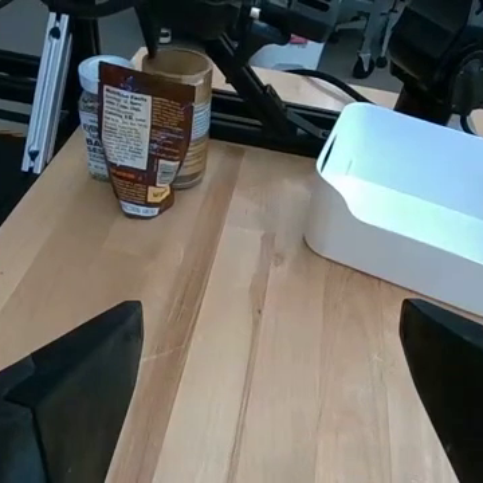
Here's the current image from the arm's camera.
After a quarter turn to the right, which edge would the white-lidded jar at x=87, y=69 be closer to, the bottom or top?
top
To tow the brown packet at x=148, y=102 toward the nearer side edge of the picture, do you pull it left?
yes
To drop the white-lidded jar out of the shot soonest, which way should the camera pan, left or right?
right
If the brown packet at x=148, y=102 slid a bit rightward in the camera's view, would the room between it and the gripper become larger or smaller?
smaller
